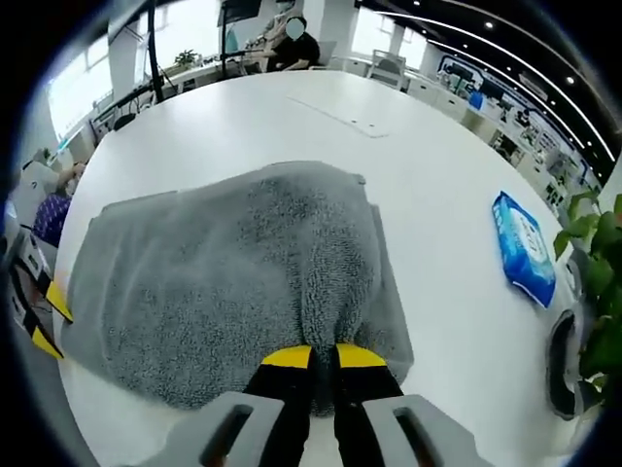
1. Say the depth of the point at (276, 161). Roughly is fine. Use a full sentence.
Relative to the camera, the point at (276, 161) sits at a depth of 217 mm.
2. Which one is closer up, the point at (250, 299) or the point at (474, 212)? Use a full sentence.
In the depth comparison of the point at (250, 299) and the point at (474, 212), the closer one is the point at (250, 299).
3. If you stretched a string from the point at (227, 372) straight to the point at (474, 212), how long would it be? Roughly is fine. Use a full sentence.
Taking depth into account, the point at (227, 372) and the point at (474, 212) are 321 mm apart.
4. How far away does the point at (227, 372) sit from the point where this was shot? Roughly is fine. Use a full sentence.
The distance from the camera to the point at (227, 372) is 92 mm.
